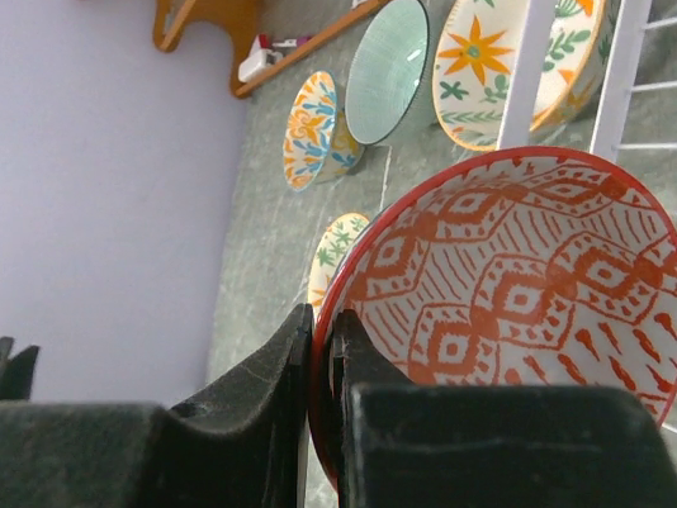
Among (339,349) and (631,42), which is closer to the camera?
(339,349)

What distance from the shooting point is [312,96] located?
1.740 ft

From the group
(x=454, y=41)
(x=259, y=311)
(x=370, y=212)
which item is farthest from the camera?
(x=259, y=311)

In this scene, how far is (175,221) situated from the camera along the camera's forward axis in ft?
2.93

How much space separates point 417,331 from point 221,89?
83.7 centimetres

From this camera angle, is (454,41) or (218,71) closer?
(454,41)

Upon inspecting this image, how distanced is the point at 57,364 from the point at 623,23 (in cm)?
90.9

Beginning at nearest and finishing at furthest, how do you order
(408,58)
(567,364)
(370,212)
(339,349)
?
(339,349) < (567,364) < (408,58) < (370,212)

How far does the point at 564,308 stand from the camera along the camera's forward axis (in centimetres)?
17.9

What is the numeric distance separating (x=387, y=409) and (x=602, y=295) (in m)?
0.17

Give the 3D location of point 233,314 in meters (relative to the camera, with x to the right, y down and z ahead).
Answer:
(-0.171, 0.099, 0.817)

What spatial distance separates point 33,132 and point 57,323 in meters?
0.31

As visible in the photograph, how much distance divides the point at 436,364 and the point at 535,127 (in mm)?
150

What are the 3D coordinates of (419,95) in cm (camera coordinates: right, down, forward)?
(5.5, -10.8, 33.7)

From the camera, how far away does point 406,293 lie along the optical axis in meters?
0.16

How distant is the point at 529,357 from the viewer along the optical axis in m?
0.18

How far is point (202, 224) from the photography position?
91.5cm

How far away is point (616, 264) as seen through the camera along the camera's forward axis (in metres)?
0.17

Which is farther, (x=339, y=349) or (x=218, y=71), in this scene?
(x=218, y=71)

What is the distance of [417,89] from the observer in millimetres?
334

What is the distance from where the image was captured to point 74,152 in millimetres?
810

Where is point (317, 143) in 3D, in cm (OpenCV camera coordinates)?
(-2.3, -12.2, 55.2)

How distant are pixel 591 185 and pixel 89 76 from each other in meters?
0.85
